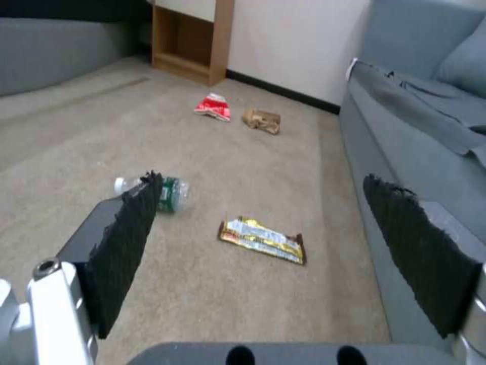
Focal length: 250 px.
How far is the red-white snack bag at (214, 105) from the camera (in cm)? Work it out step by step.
Actual size ≈ 13.7 cm
Edge pixels: (201, 102), (229, 110)
Apparent size = √((229 - 201)² + (110 - 102)²) = 29 px
Distance from the camera = focal length × actual size / apparent size = 250 × 13.7 / 29 = 118.1 cm
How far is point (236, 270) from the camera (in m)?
0.52
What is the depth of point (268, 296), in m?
0.49
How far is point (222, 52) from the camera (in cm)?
160.2
